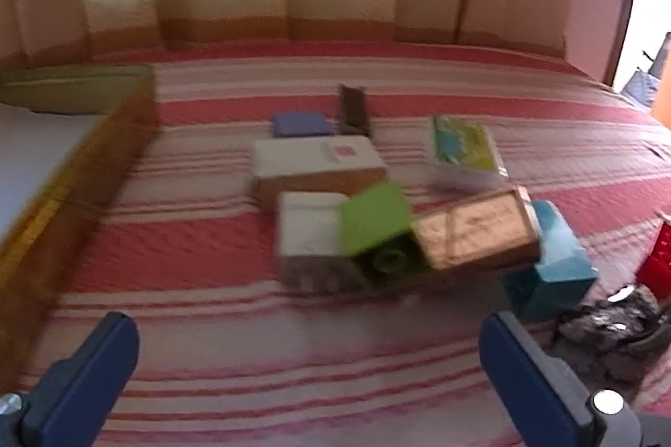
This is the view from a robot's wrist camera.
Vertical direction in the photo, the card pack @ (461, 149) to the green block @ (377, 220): down.
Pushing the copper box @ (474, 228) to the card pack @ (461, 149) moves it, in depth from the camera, farther
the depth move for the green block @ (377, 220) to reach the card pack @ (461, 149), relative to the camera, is farther
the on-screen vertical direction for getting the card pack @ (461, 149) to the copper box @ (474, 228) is down
